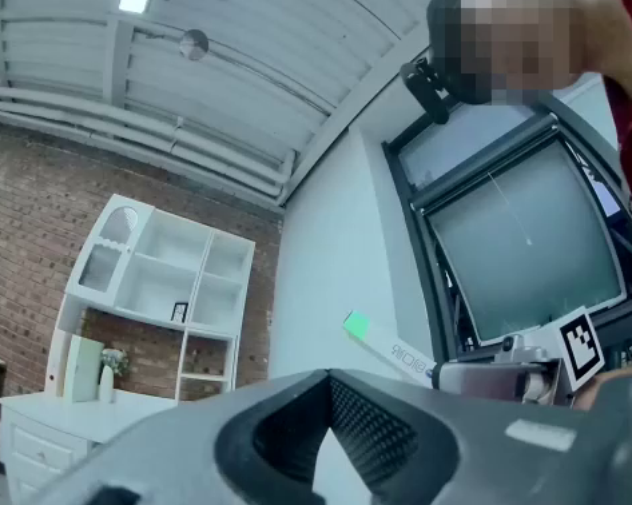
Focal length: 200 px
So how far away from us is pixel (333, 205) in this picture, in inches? 51 inches
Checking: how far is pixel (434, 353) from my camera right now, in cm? 66 centimeters
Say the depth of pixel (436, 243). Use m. 0.93 meters
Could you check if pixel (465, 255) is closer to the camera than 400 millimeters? no
